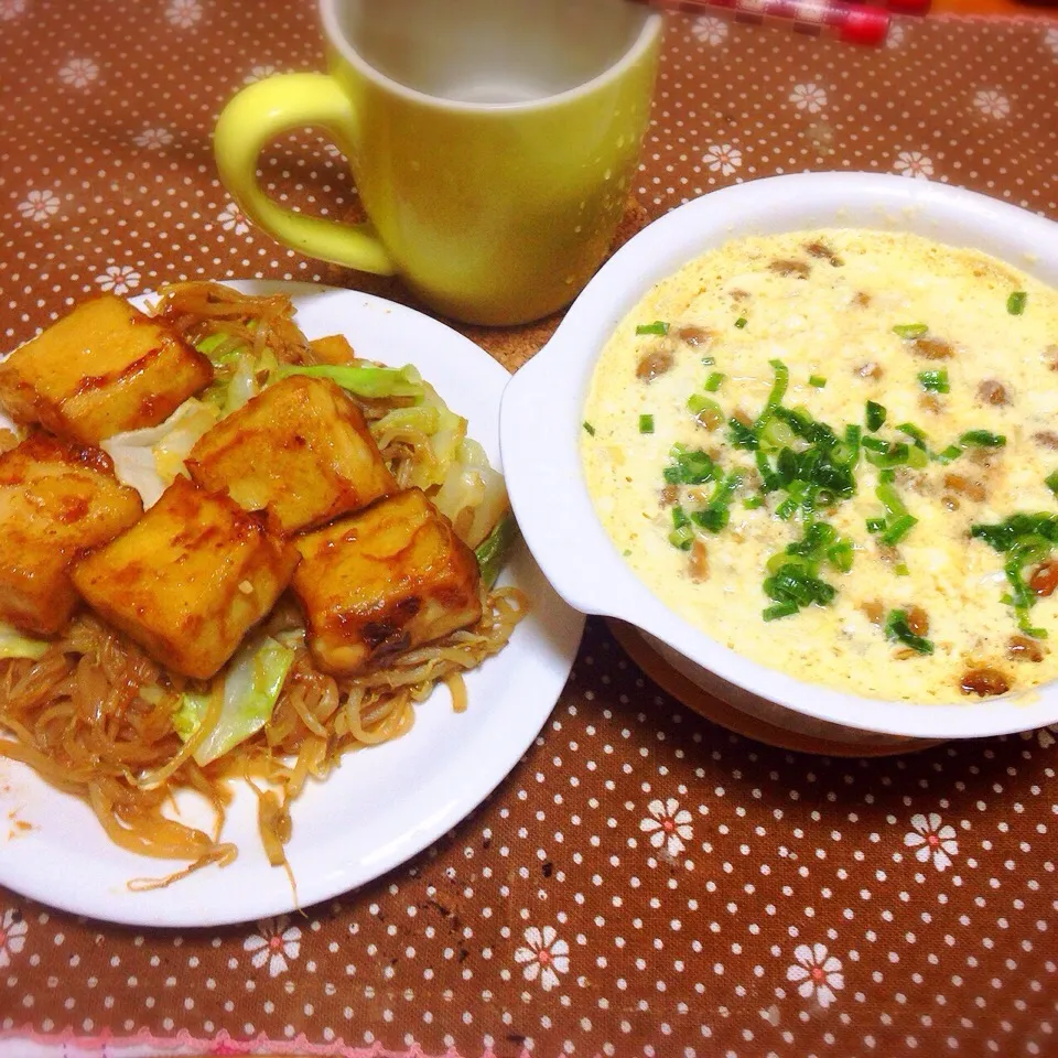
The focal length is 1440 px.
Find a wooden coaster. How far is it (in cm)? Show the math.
Position in the image: (742, 718)
Edges: (606, 622), (937, 744)
Size in the image = √((937 − 606)² + (744 − 622)²) = 353 px
True size ≈ 9.5 cm
Depth = focal length × true size / size in the image = 1440 × 9.5 / 353 = 38.8 cm
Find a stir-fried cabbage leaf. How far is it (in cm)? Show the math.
Position in the image: (238, 699)
Edges: (194, 757), (284, 647)
Size in the image = √((284 − 194)² + (757 − 647)²) = 142 px
True size ≈ 3.7 cm
Depth = focal length × true size / size in the image = 1440 × 3.7 / 142 = 37.5 cm
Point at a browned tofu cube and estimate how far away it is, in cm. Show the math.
Position in the image: (187, 579)
Edges: (88, 603), (293, 550)
Size in the image = √((293 − 88)² + (603 − 550)²) = 212 px
True size ≈ 5.2 cm
Depth = focal length × true size / size in the image = 1440 × 5.2 / 212 = 35.3 cm
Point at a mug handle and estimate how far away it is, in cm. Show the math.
Position in the image: (263, 127)
Edges: (252, 85), (345, 266)
Size in the image = √((345 − 252)² + (266 − 85)²) = 203 px
True size ≈ 5.5 cm
Depth = focal length × true size / size in the image = 1440 × 5.5 / 203 = 39.0 cm
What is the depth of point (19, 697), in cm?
37.0
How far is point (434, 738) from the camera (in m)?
0.373
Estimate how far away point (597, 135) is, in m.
0.385
